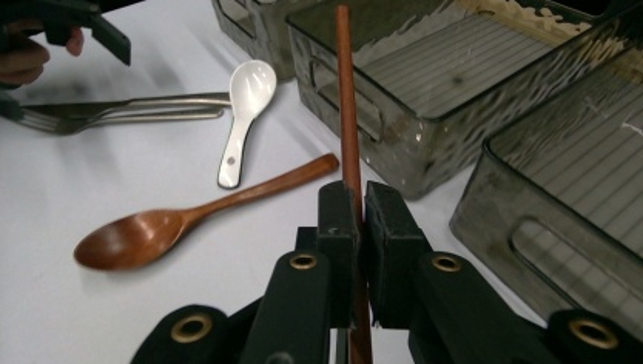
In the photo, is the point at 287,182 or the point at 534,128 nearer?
the point at 534,128

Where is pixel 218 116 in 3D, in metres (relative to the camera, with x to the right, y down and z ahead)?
(-0.094, -0.060, 0.305)

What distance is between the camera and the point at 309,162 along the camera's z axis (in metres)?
0.253

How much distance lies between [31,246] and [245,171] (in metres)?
0.159

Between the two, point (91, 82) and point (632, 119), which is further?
point (91, 82)

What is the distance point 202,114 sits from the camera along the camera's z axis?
1.002 feet

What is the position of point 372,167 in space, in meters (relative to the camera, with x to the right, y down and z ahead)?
(0.038, -0.011, 0.251)

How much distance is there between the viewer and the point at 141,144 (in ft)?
0.962

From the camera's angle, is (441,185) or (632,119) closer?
(441,185)

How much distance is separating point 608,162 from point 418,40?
0.207 metres

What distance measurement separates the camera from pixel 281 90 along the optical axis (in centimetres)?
32.2

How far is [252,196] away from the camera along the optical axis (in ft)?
0.777

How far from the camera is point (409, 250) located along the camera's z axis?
0.233ft

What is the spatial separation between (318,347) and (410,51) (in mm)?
347

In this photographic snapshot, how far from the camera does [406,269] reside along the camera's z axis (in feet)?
0.236

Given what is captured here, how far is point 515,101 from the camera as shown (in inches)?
8.43

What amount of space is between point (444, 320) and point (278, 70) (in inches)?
11.80
